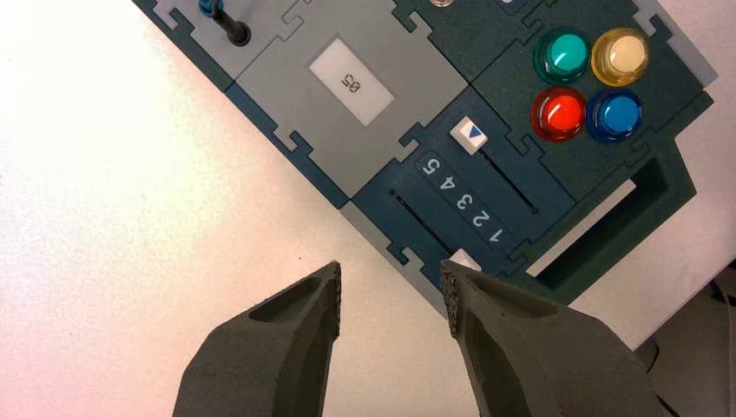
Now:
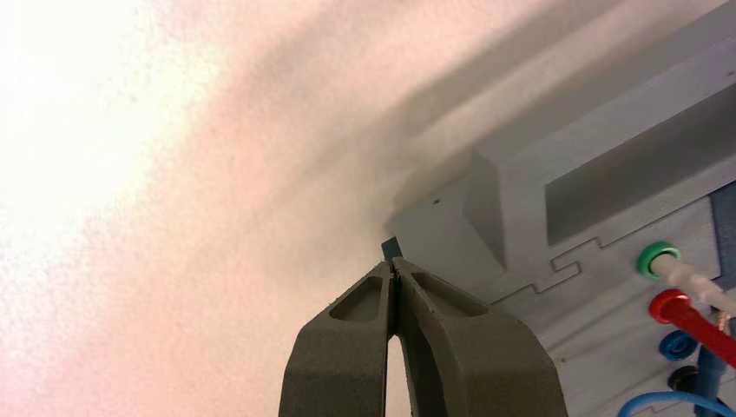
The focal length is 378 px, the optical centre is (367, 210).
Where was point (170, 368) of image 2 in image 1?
[136, 246]
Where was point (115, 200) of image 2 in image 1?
[101, 110]
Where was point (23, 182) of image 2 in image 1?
[50, 104]
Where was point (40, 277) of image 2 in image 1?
[55, 172]
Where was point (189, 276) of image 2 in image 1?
[147, 163]
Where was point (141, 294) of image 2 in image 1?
[116, 181]
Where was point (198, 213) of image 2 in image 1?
[151, 114]
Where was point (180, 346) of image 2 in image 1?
[143, 224]
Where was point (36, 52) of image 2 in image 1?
[62, 24]
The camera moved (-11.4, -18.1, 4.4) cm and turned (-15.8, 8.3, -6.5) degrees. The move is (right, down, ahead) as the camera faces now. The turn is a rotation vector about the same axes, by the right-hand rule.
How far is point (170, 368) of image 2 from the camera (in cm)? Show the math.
Match in image 1: (136, 246)
Lens distortion: small
Corrected for the turn = (136, 246) rotated by (15.8, -8.3, 6.5) degrees = (49, 105)
Disparity in y = 105 − 368 = -263 px
Pixels from centre = 105 − 210 = -105 px
Depth = (focal length × move down − pixels from centre × move ahead) ÷ disparity = (378 × (-18.1) − (-105) × 4.4) ÷ (-263) = (-6841.8 − (-462)) ÷ (-263) = -6379.8 ÷ (-263) = 24.3 cm
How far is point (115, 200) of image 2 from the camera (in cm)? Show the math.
Match in image 1: (101, 110)
Lens distortion: small
Corrected for the turn = (101, 110) rotated by (15.8, -8.3, 6.5) degrees = (-17, -82)
Disparity in y = -82 − 200 = -282 px
Pixels from centre = -82 − 210 = -292 px
Depth = (focal length × move down − pixels from centre × move ahead) ÷ disparity = (378 × (-18.1) − (-292) × 4.4) ÷ (-282) = (-6841.8 − (-1284.8)) ÷ (-282) = -5557 ÷ (-282) = 19.7 cm
